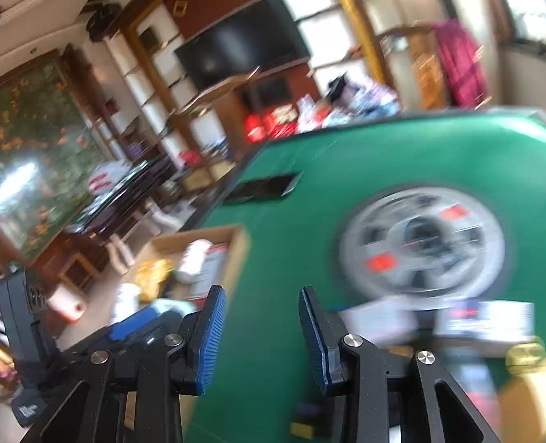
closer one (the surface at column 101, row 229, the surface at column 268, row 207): surface at column 268, row 207
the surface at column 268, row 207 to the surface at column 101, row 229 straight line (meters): 1.4
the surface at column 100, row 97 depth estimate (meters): 2.5
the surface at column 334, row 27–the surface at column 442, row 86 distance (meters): 1.2
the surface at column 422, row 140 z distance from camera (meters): 0.4
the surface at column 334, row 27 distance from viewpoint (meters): 1.6
